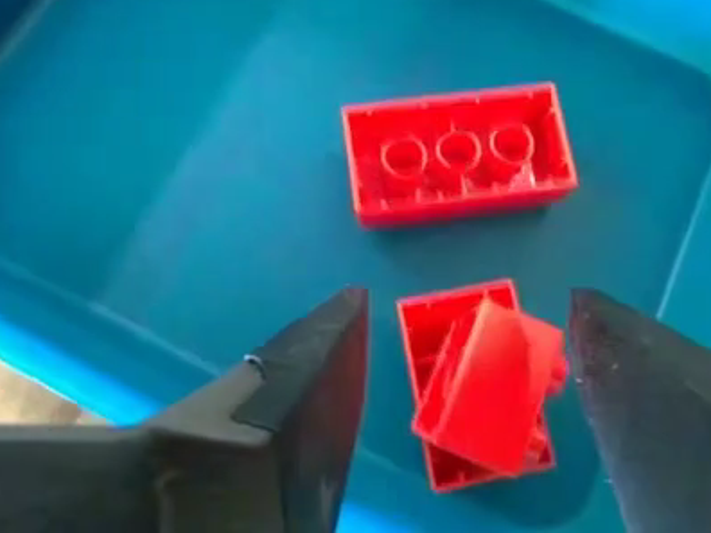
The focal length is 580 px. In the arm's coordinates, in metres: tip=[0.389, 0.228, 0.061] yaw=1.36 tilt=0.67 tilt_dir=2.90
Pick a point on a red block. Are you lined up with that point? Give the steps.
Red block: at (487, 375)
Going straight down, the gripper lands at: (469, 331)
Error right in the picture: about 0.004 m
Error up in the picture: about -0.009 m
Picture right, in the arm's axes = (cos(yaw), sin(yaw)) = (cos(1.36), sin(1.36)) = (0.209, 0.978)
Picture up, in the arm's axes = (-sin(yaw), cos(yaw)) = (-0.978, 0.209)
Move = error right * picture right + error up * picture up = 0.004 * (0.209, 0.978) + (-0.009) * (-0.978, 0.209) = (0.010, 0.002) m
Goal = tip + move = (0.389, 0.228) + (0.010, 0.002) = (0.399, 0.230) m
Distance to move = sqrt(0.010^2 + 0.002^2) = 0.010 m
Lined up (within 0.02 m)? 0.010 < 0.02, so yes
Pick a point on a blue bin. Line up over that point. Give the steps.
Blue bin: at (81, 173)
Going straight down, the gripper lands at: (469, 331)
Error right in the picture: about -0.120 m
Error up in the picture: about 0.056 m
Picture right, in the arm's axes = (cos(yaw), sin(yaw)) = (cos(1.36), sin(1.36)) = (0.209, 0.978)
Picture up, in the arm's axes = (-sin(yaw), cos(yaw)) = (-0.978, 0.209)
Move = error right * picture right + error up * picture up = -0.120 * (0.209, 0.978) + 0.056 * (-0.978, 0.209) = (-0.080, -0.106) m
Goal = tip + move = (0.389, 0.228) + (-0.080, -0.106) = (0.309, 0.122) m
Distance to move = sqrt((-0.080)^2 + (-0.106)^2) = 0.133 m
Lined up before the move (within 0.02 m)? 0.133 >= 0.02, so no
